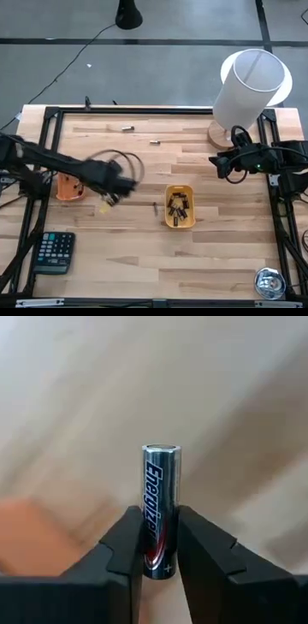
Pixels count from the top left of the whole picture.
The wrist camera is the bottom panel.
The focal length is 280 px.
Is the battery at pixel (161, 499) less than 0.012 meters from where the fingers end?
no
